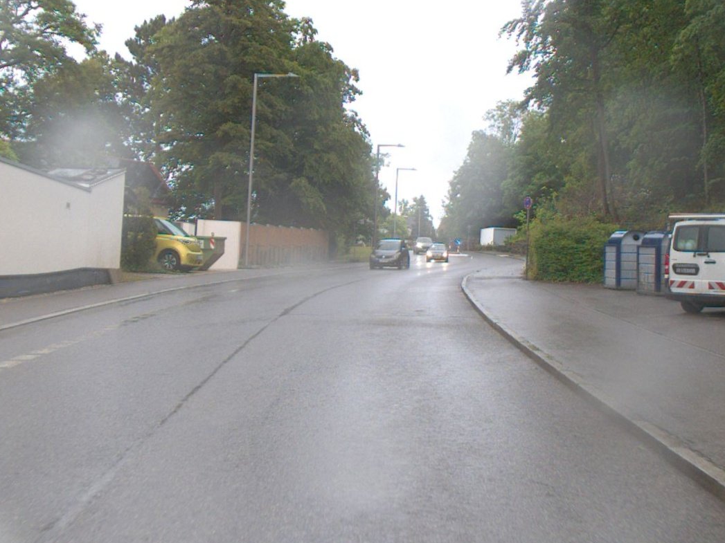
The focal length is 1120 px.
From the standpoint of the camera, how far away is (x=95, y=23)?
47.2 meters

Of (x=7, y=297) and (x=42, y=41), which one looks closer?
(x=7, y=297)

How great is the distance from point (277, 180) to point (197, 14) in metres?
12.2

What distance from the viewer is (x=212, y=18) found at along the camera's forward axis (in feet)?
202

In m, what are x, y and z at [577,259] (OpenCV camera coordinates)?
(7.30, -0.41, 37.97)

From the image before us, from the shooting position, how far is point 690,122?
45.7 m

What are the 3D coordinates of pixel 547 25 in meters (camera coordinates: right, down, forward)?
(6.92, -8.78, 41.69)

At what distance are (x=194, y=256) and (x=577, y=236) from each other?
13.2m

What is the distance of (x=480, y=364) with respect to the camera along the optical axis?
13427 mm

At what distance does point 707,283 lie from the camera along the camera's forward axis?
21748mm

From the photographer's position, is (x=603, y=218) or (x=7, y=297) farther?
(x=603, y=218)

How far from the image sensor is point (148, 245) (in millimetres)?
36968

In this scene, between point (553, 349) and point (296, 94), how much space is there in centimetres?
5416

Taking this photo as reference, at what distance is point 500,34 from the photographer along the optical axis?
4542 cm

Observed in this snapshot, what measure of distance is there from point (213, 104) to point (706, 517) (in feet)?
183

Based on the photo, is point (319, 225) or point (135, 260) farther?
point (319, 225)

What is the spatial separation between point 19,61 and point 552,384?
4038 centimetres

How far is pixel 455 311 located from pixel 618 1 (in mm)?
27765

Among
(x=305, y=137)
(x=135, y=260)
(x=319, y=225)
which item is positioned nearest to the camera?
(x=135, y=260)

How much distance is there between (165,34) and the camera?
71.0m

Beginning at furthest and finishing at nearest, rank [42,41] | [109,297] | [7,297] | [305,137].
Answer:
[305,137] > [42,41] > [109,297] > [7,297]

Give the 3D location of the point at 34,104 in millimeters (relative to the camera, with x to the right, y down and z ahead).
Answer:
(-14231, -6916, 48198)

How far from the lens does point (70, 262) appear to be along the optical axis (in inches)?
998
